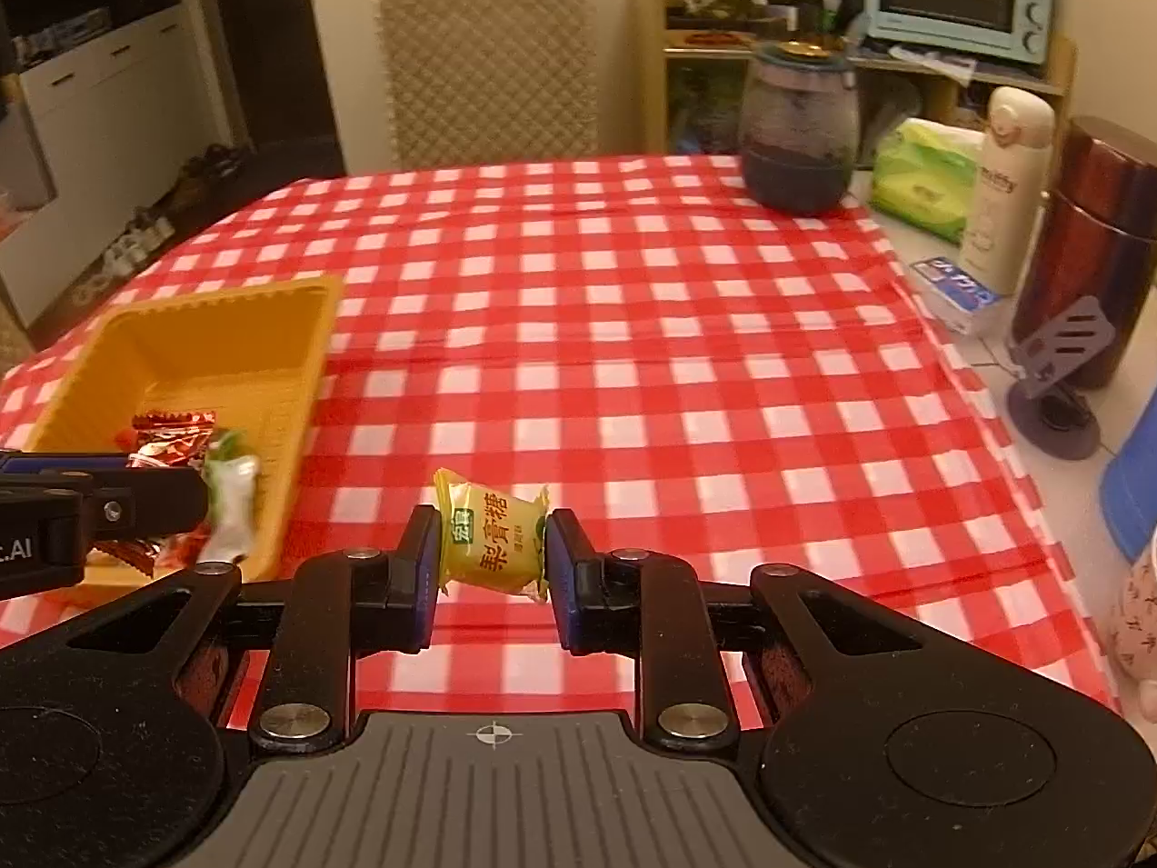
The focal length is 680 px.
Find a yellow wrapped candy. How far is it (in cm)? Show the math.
Position in the image: (493, 543)
Opposite edges: (481, 587), (497, 492)
Size in the image = √((497 − 481)² + (587 − 492)²) = 96 px
Actual size ≈ 2.1 cm
Distance from the camera = focal length × actual size ÷ size in the image = 680 × 2.1 ÷ 96 = 14.9 cm
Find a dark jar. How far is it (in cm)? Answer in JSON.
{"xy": [800, 134], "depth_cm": 59.3}
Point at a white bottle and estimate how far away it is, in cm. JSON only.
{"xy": [1004, 179], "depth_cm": 44.8}
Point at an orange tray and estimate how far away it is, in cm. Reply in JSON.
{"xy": [204, 315], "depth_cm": 50.6}
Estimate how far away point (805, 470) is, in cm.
38.9
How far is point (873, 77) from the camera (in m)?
1.15
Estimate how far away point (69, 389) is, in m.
0.43
